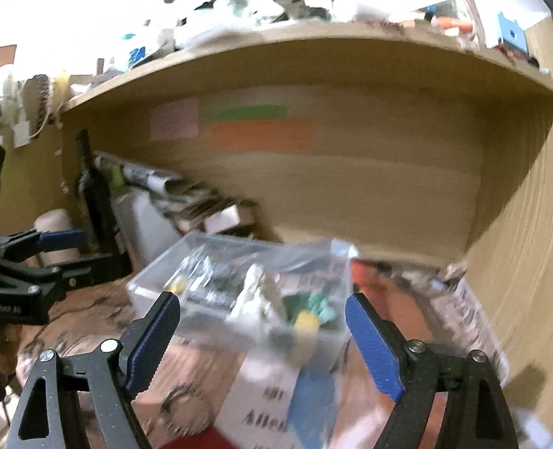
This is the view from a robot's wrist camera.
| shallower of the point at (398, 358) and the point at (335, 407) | The point at (398, 358) |
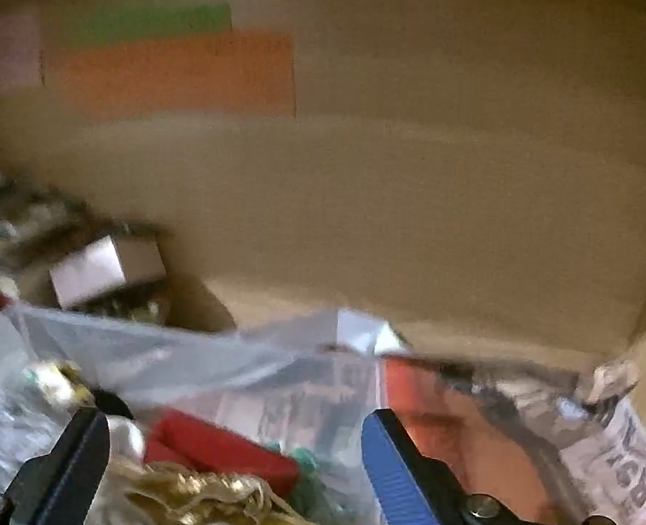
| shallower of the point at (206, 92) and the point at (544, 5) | The point at (544, 5) |
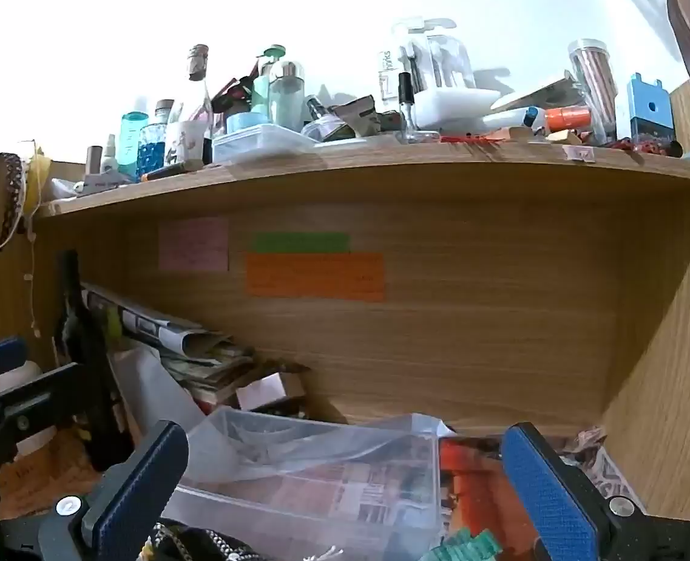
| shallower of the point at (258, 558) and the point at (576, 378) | The point at (258, 558) |
